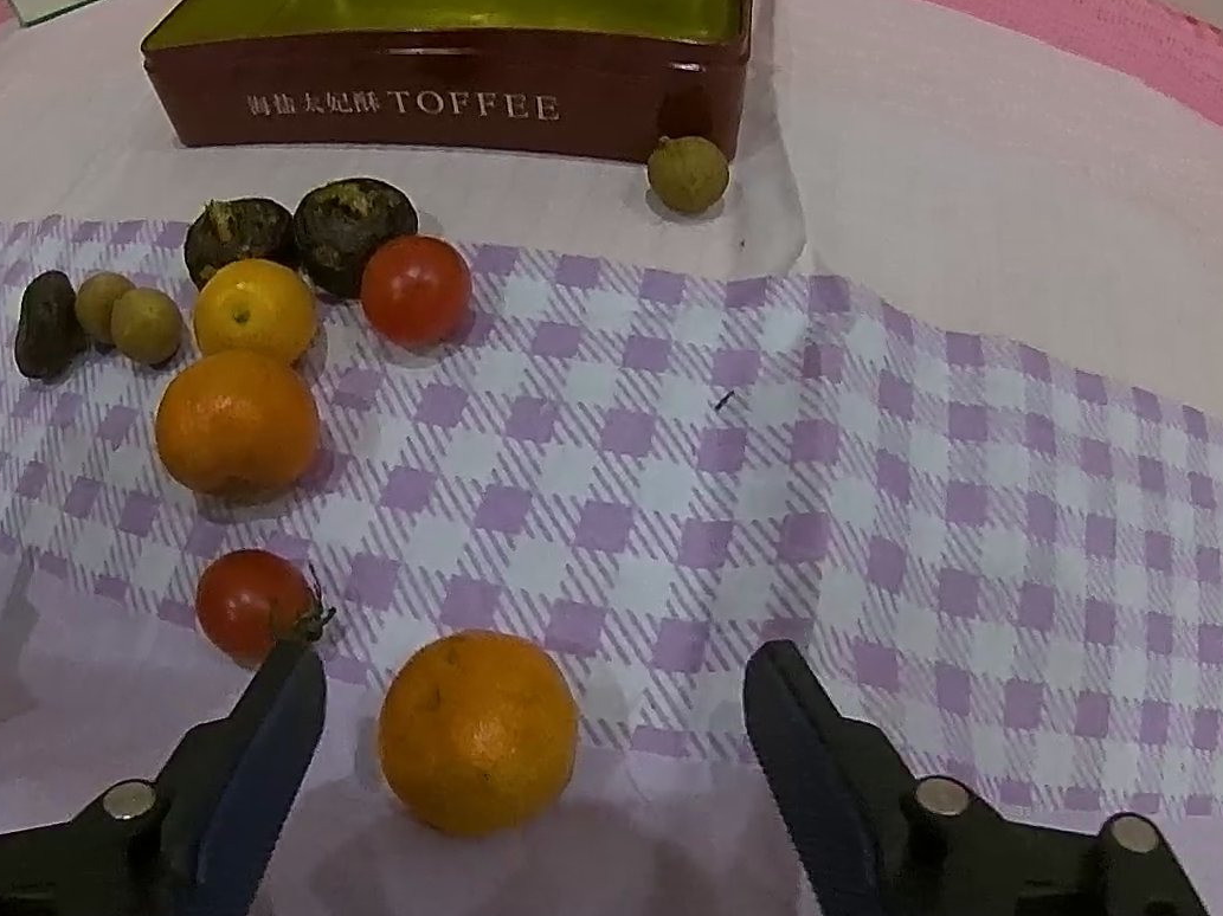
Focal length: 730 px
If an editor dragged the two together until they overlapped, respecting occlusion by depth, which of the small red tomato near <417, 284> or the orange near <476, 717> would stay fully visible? the orange
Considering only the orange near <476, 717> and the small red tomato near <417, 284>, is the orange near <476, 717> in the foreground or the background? the foreground
